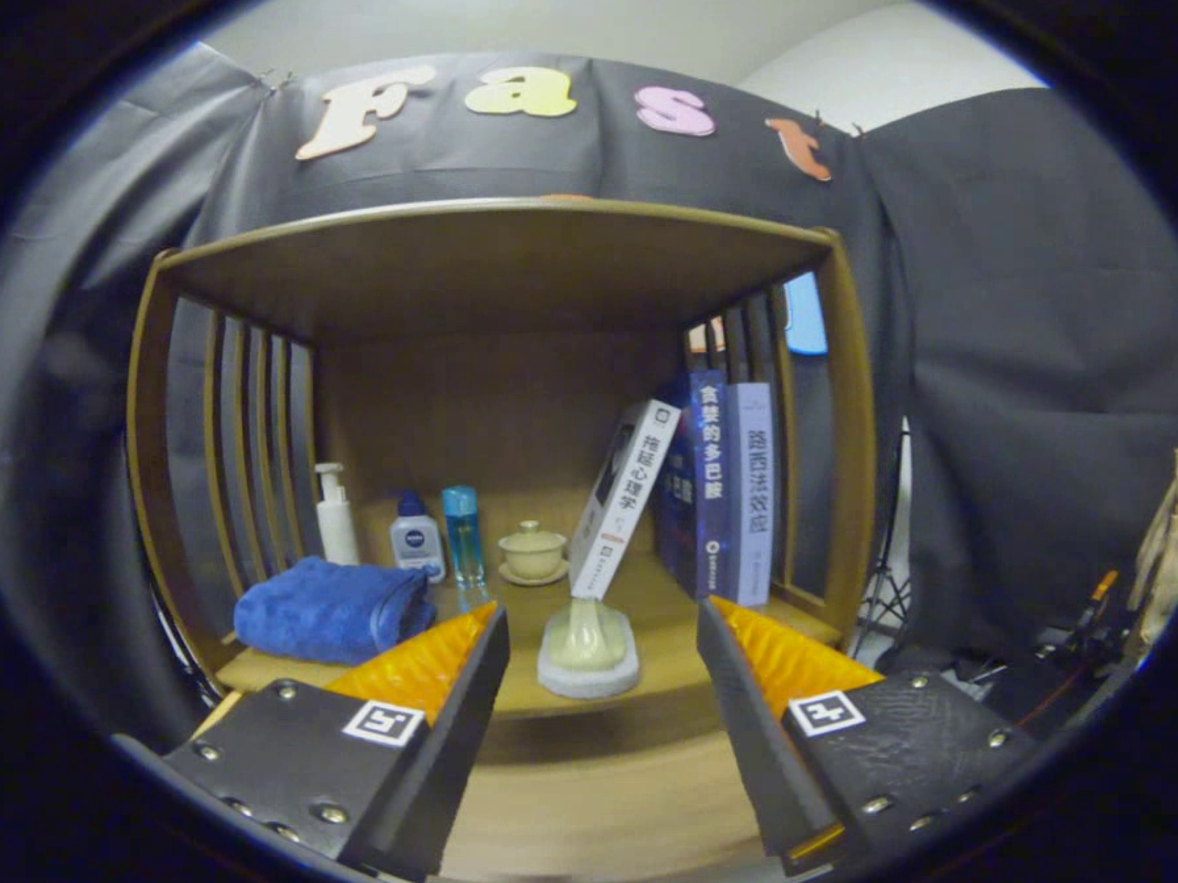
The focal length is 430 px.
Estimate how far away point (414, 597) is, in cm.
34.5
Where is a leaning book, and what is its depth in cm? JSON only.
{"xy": [622, 497], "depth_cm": 42.2}
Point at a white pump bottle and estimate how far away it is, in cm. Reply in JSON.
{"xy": [334, 514], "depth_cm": 43.0}
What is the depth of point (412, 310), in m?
0.41
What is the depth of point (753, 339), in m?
0.42
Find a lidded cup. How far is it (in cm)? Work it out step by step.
Location: (533, 551)
Edges: (498, 553), (564, 553)
Size in the image = 564 - 498 = 66 px
Real size ~ 7.5 cm
Distance = focal length * real size / size in the image = 430 * 7.5 / 66 = 48.9 cm
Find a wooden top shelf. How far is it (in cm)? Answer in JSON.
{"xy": [502, 263], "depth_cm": 32.4}
